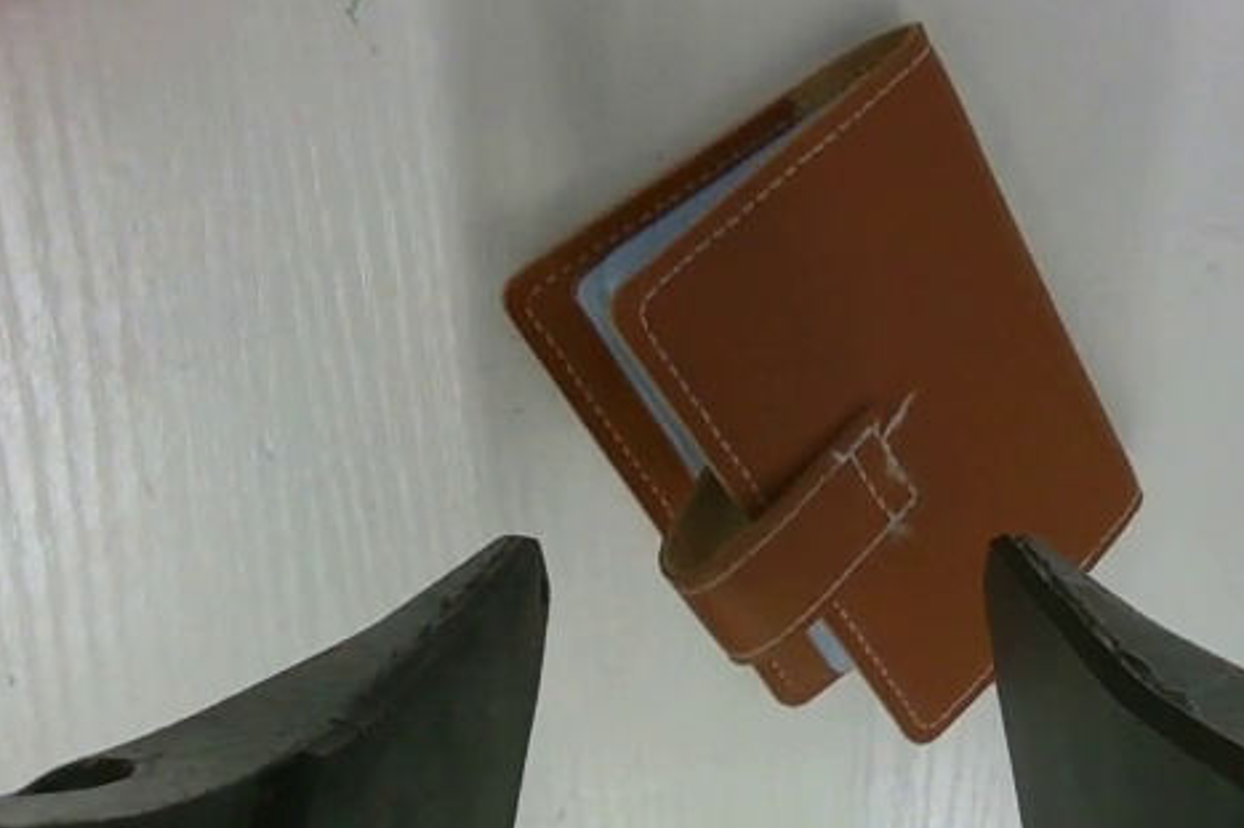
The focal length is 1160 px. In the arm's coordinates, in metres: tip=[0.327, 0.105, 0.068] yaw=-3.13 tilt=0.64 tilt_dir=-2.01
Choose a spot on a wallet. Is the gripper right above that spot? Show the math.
Wallet: pixel (792, 328)
Going straight down, the gripper lands at: (708, 483)
Error right in the picture: about 0.014 m
Error up in the picture: about 0.023 m
Picture right, in the arm's axes = (cos(yaw), sin(yaw)) = (cos(-3.13), sin(-3.13)) = (-1.000, -0.012)
Picture up, in the arm's axes = (-sin(yaw), cos(yaw)) = (0.012, -1.000)
Move = error right * picture right + error up * picture up = 0.014 * (-1.000, -0.012) + 0.023 * (0.012, -1.000) = (-0.014, -0.023) m
Goal = tip + move = (0.327, 0.105) + (-0.014, -0.023) = (0.313, 0.082) m
Distance to move = sqrt((-0.014)^2 + (-0.023)^2) = 0.027 m
Lined up (within 0.02 m)? 0.027 >= 0.02, so no
